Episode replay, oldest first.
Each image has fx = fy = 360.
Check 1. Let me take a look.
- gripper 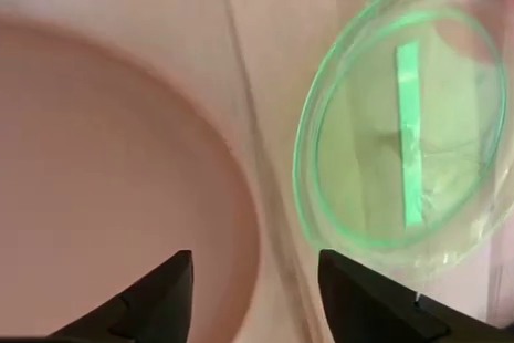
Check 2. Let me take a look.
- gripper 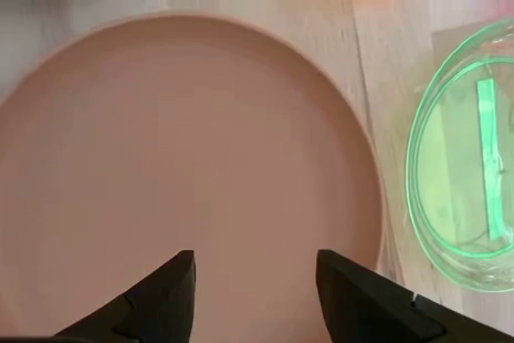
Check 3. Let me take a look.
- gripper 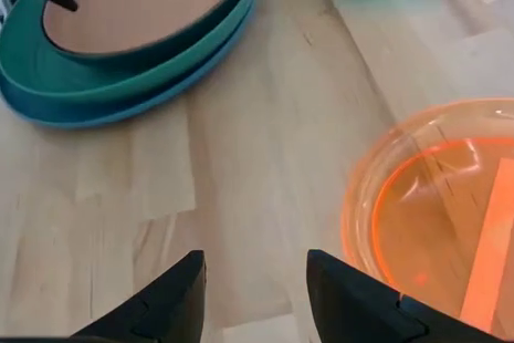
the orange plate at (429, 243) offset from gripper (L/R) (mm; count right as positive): 95
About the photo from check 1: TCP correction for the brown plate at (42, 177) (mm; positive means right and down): (-80, -17)
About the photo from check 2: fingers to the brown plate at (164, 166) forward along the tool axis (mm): 59
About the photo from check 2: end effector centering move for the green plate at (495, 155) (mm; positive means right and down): (152, -7)
